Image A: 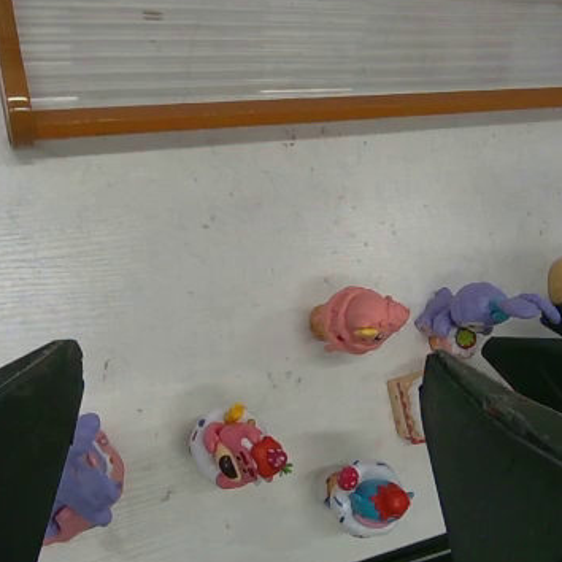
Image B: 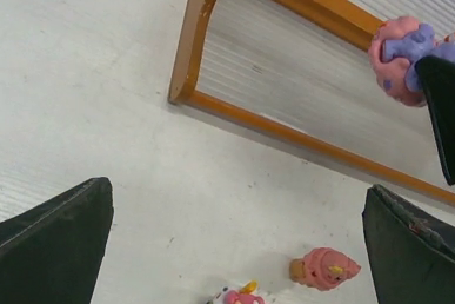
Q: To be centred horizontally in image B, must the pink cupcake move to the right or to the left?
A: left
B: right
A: A: left
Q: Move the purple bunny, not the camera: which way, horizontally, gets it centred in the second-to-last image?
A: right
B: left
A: B: left
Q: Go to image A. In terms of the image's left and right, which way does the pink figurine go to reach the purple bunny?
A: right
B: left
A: A: right
